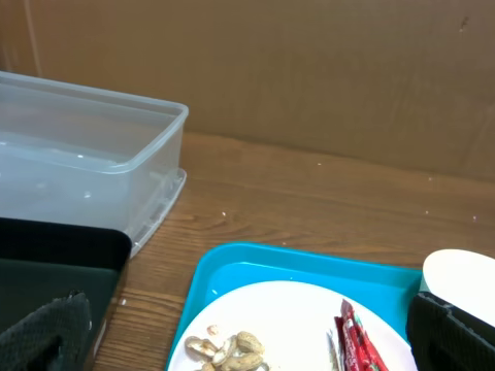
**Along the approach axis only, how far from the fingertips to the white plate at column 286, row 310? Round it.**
14 cm ahead.

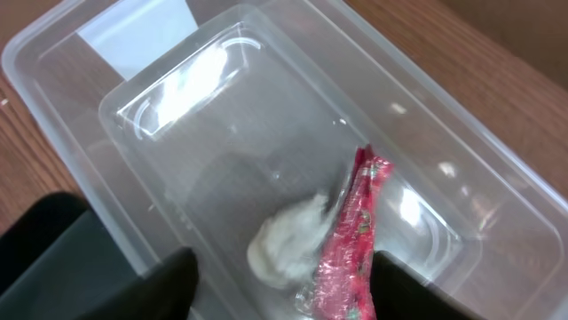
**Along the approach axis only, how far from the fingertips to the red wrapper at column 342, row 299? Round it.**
6 cm ahead.

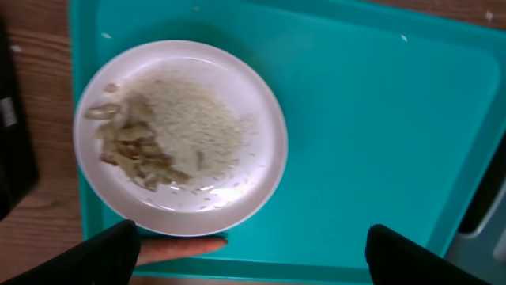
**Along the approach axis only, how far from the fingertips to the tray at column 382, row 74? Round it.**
18 cm ahead.

